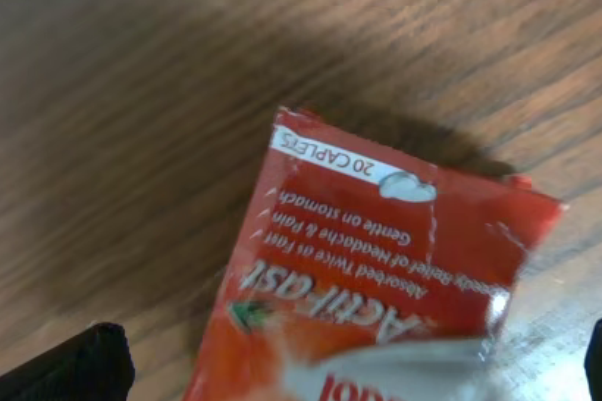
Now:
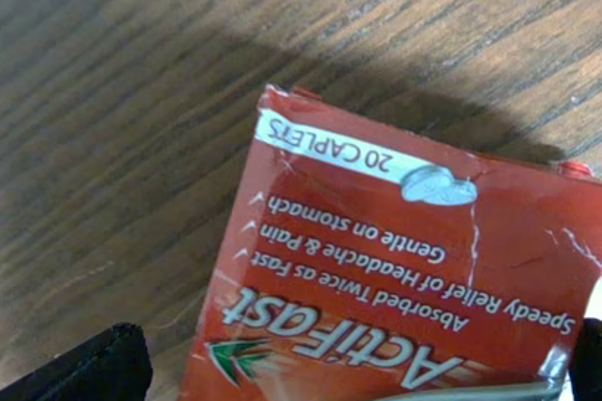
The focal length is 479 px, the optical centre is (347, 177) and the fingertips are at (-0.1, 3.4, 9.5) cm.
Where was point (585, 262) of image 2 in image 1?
[515, 248]
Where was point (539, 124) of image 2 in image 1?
[496, 145]
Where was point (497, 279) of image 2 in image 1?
[449, 259]
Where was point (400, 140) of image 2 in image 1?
[380, 152]
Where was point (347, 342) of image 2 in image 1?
[334, 305]
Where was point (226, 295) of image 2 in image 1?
[244, 266]
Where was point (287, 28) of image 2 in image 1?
[295, 62]
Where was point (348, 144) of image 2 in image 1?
[341, 154]
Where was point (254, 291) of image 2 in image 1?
[265, 263]
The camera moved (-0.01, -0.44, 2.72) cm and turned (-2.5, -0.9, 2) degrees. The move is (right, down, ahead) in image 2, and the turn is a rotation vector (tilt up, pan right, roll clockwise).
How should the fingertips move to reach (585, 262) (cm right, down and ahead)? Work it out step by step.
Match in image 1: (515, 248)
Lens distortion: small
Without the rotation = (515, 248) rotated by (2.5, 0.9, -2) degrees = (525, 221)
Parallax in x = 525 − 585 = -60 px
Pixels from centre = 525 − 347 = 178 px
Depth = (focal length × move right − pixels from centre × move ahead) ÷ parallax = (479 × (-0.01) − 178 × 2.72) ÷ (-60) = (-4.79 − 484.16) ÷ (-60) = -488.95 ÷ (-60) = 8.1 cm
Right of the camera = (x − centre x) × depth ÷ focal length = (585 − 347) × 8.1 ÷ 479 = 4.0 cm
Down from the camera = (y − centre y) × depth ÷ focal length = (262 − 177) × 8.1 ÷ 479 = 1.4 cm
Offset = (right, down, depth) − fingertips = (4.0, 1.4, 8.1) − (-0.1, 3.4, 9.5) = (4.1, -2.0, -1.4) cm
Between the fingers? no
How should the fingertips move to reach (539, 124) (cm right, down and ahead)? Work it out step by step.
Match in image 1: (496, 145)
Lens distortion: small
Without the rotation = (496, 145) rotated by (2.5, 0.9, -2) degrees = (503, 118)
Parallax in x = 503 − 539 = -36 px
Pixels from centre = 503 − 347 = 156 px
Depth = (focal length × move right − pixels from centre × move ahead) ÷ parallax = (479 × (-0.01) − 156 × 2.72) ÷ (-36) = (-4.79 − 424.32) ÷ (-36) = -429.11 ÷ (-36) = 11.9 cm
Right of the camera = (x − centre x) × depth ÷ focal length = (539 − 347) × 11.9 ÷ 479 = 4.8 cm
Down from the camera = (y − centre y) × depth ÷ focal length = (124 − 177) × 11.9 ÷ 479 = -1.3 cm
Offset = (right, down, depth) − fingertips = (4.8, -1.3, 11.9) − (-0.1, 3.4, 9.5) = (4.9, -4.7, 2.4) cm
Between the fingers? no
